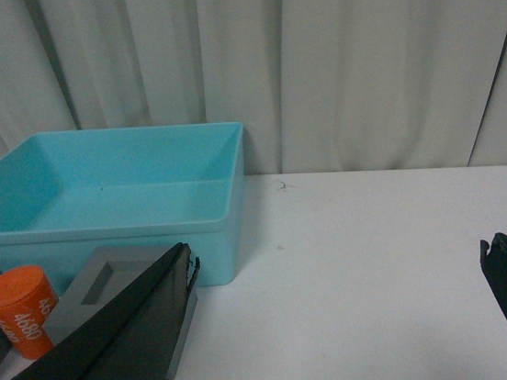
Question: Is 50 cm more than the distance from the fingertips to the orange cylinder? (yes/no)
Answer: Yes

